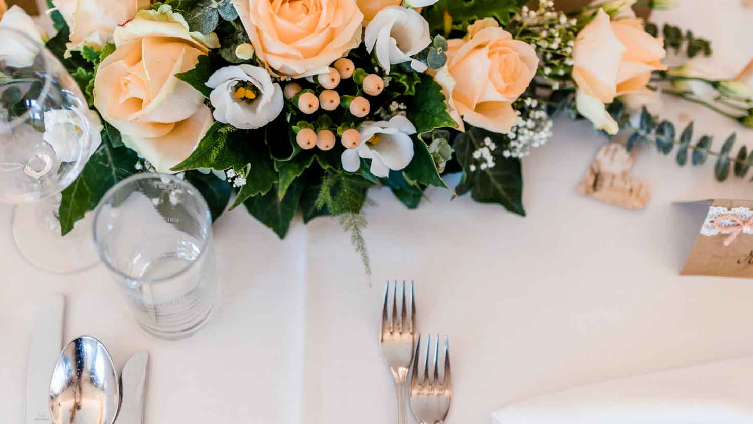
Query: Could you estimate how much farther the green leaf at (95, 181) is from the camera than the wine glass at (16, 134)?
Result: about 9.0 cm
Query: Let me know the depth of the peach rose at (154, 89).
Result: about 45.5 cm
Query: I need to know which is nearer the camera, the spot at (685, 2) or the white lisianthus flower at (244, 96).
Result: the white lisianthus flower at (244, 96)
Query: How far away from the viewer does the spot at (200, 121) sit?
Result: about 48.8 cm
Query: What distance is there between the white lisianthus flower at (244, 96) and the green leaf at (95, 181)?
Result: about 15.4 cm
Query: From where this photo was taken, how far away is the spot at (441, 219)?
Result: about 59.5 cm
